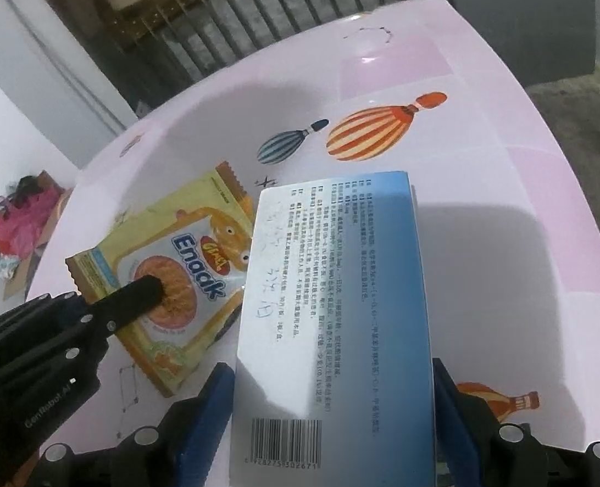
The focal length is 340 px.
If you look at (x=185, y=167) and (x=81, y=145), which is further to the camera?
(x=81, y=145)

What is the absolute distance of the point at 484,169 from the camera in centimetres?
15.8

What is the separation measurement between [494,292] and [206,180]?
6.18 inches

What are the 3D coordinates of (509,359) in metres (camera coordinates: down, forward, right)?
(0.042, 0.103, 0.078)

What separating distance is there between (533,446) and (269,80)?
1.280 ft

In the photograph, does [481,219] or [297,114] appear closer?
[481,219]

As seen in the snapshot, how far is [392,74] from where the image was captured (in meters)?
0.254

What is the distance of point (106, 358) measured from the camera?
213 millimetres

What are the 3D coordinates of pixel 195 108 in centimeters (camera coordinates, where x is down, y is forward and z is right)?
(-18.6, 41.9, -14.4)

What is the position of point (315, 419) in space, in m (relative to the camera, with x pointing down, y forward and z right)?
(0.052, 0.091, 0.004)

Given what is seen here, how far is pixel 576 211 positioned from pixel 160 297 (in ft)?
0.704

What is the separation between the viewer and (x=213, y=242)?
18.1 cm

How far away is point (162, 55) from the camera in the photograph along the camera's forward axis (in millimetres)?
2002

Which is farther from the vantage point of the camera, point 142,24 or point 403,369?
point 142,24

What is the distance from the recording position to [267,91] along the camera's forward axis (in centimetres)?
33.6

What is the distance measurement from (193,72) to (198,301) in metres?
2.476

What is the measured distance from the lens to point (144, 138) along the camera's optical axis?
46.2cm

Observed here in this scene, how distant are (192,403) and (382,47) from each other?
0.340m

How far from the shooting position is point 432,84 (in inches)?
8.80

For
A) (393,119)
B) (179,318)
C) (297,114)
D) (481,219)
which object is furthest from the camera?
(297,114)

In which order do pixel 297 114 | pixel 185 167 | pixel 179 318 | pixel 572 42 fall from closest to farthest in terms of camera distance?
pixel 179 318 → pixel 297 114 → pixel 185 167 → pixel 572 42

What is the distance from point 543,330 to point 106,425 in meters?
0.254

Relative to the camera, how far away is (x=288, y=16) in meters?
1.871
